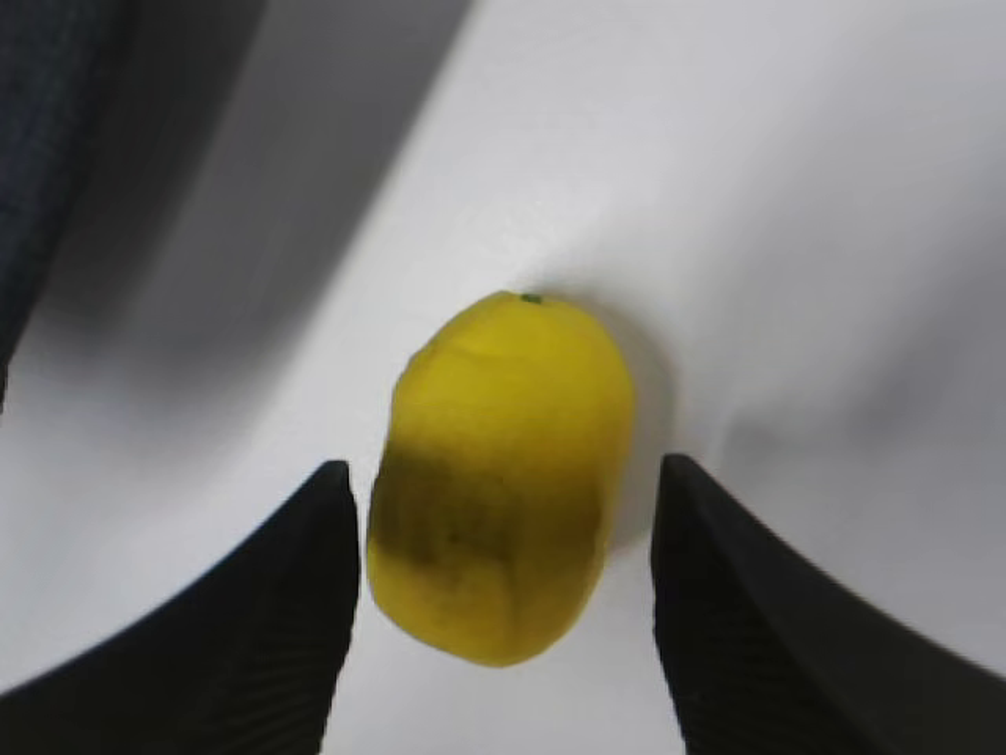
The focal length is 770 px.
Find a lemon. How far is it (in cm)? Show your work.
Position in the image: (494, 499)
Edge pixels: (459, 655), (539, 297)
Span in the image = √((539 - 459)² + (655 - 297)²) = 367 px
True span ≈ 5.6 cm
Distance from the camera = focal length × true span / span in the image = 770 × 5.6 / 367 = 11.7 cm
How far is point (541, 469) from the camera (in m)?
0.113
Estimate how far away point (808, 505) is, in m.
0.147
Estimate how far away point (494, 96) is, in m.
0.159
